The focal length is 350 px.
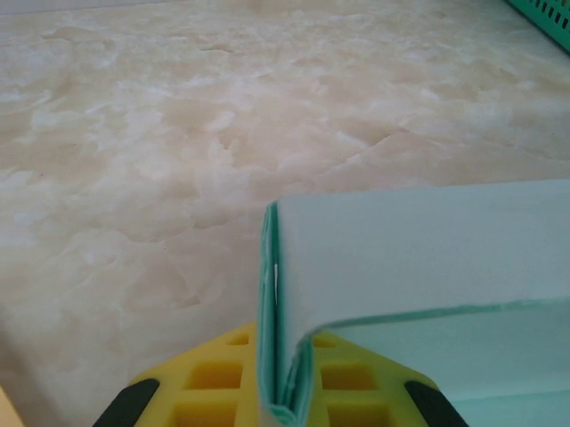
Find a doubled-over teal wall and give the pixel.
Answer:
(419, 253)

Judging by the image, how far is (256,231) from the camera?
0.188m

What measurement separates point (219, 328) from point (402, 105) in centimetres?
20.2

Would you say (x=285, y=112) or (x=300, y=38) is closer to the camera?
(x=285, y=112)

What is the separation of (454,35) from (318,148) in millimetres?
206

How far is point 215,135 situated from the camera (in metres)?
0.238

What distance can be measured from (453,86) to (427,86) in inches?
0.79

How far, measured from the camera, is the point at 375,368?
0.221ft

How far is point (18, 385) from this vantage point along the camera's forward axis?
14.2cm

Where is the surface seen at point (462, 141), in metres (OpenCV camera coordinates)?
(0.122, -0.049, 0.231)

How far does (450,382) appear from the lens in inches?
5.35

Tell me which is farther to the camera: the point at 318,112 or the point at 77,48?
the point at 77,48

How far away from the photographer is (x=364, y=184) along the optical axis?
20.8cm

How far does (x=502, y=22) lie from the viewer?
0.335 meters

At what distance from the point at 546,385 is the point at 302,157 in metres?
0.163

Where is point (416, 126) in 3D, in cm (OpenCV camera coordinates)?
(9.5, -6.2, 24.0)

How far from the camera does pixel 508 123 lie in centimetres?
24.2

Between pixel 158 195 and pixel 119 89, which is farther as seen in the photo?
pixel 119 89
